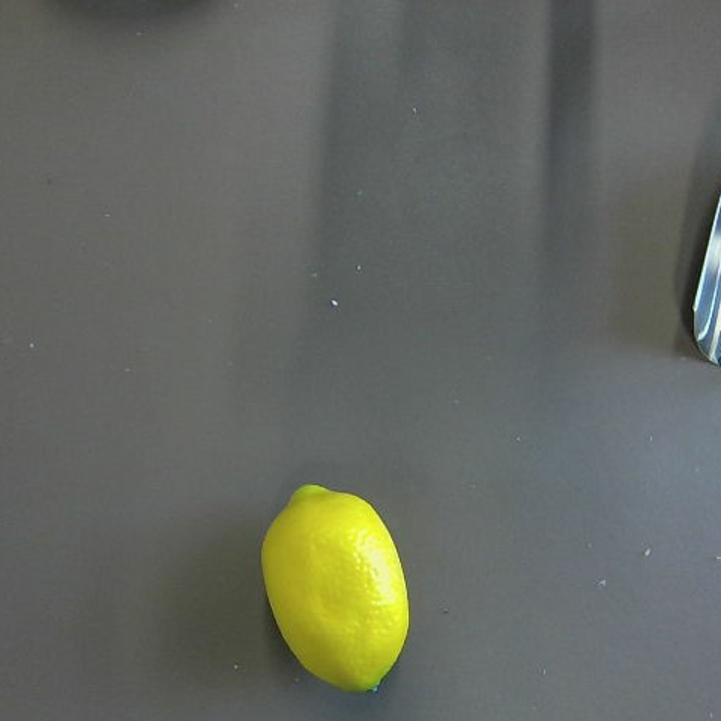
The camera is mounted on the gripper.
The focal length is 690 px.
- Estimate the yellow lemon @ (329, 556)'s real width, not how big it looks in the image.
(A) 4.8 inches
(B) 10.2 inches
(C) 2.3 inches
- (C)
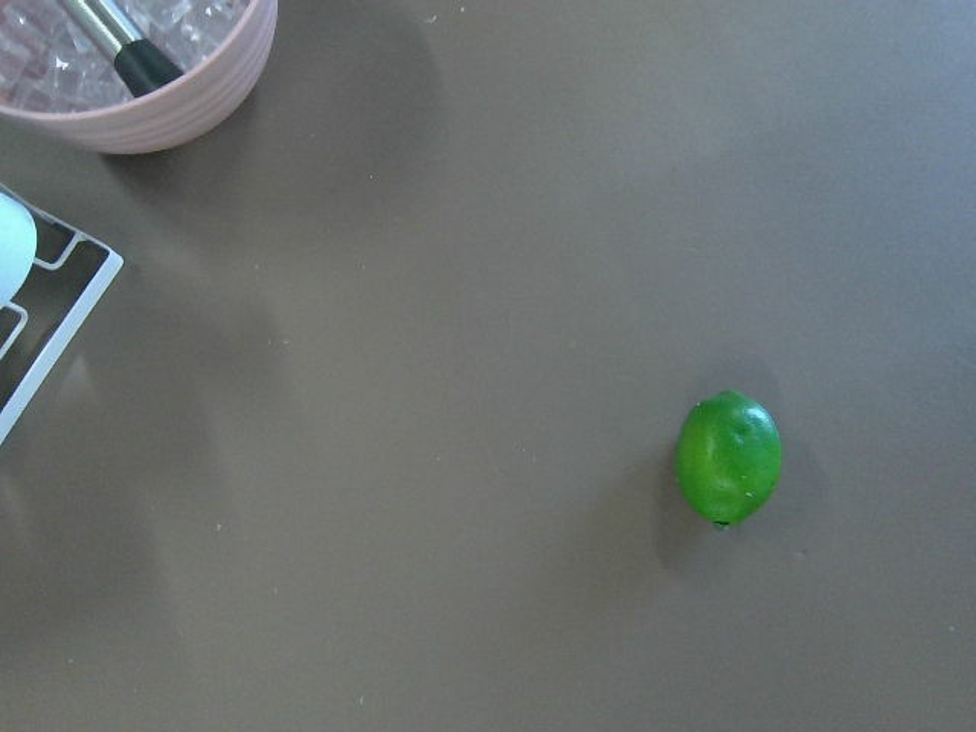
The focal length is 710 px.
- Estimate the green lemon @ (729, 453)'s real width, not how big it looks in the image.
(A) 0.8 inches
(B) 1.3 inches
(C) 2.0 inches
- (C)
